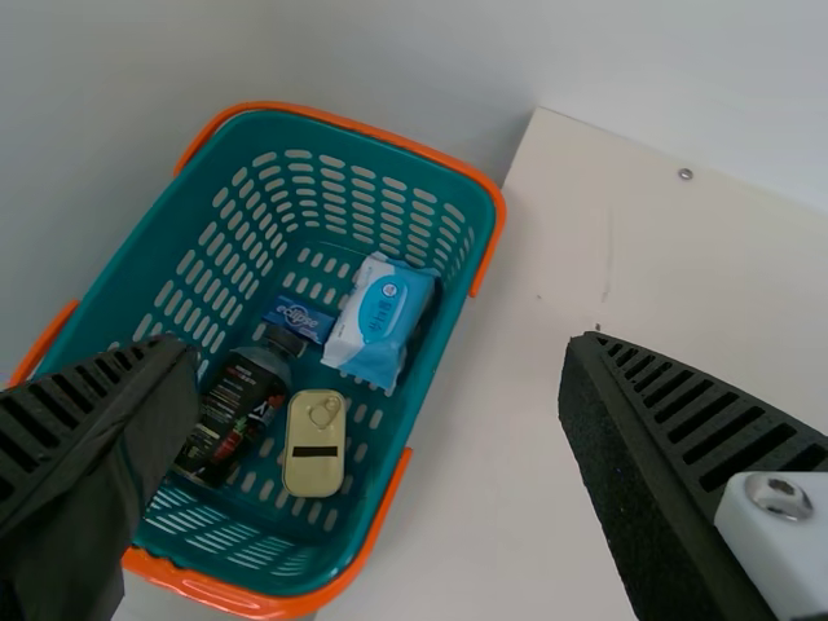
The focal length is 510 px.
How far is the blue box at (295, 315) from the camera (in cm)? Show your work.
True size ≈ 7.3 cm
Endpoints: (272, 305), (330, 331)
Size in the image = √((330 - 272)² + (331 - 305)²) = 64 px
Distance from the camera = focal length × true size / size in the image = 510 × 7.3 / 64 = 58.2 cm
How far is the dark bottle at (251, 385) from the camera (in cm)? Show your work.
True size ≈ 16.0 cm
Endpoints: (194, 478), (286, 331)
Size in the image = √((286 - 194)² + (478 - 331)²) = 173 px
Distance from the camera = focal length × true size / size in the image = 510 × 16.0 / 173 = 47.2 cm
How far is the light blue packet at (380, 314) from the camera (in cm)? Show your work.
True size ≈ 13.6 cm
Endpoints: (355, 376), (402, 262)
Size in the image = √((402 - 355)² + (376 - 262)²) = 123 px
Distance from the camera = focal length × true size / size in the image = 510 × 13.6 / 123 = 56.4 cm
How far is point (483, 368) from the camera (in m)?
0.43
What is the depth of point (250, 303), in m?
0.56
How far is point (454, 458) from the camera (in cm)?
39.8
